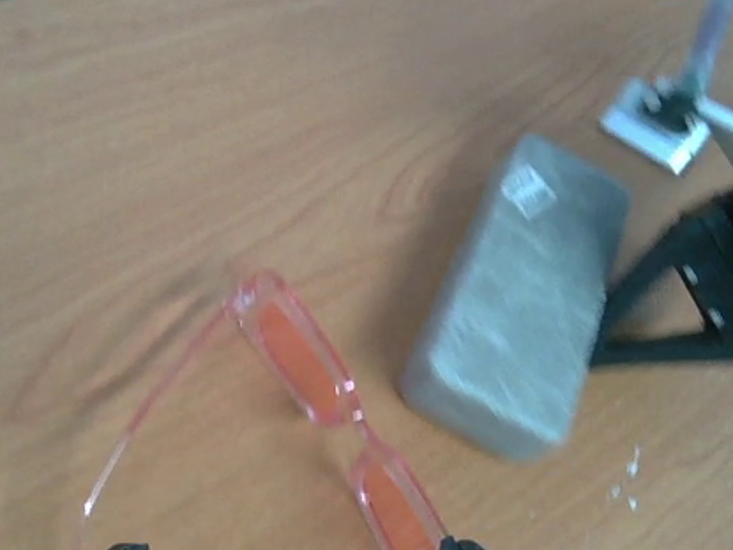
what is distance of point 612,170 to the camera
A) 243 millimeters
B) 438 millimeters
B) 438 millimeters
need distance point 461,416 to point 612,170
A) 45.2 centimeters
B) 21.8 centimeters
B) 21.8 centimeters
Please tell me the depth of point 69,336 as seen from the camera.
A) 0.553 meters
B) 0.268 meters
B) 0.268 meters
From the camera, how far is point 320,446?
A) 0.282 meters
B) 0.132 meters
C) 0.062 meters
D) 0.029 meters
A) 0.282 meters
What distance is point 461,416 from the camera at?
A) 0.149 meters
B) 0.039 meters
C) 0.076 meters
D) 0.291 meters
D) 0.291 meters
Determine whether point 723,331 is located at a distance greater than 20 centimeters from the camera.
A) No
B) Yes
B) Yes
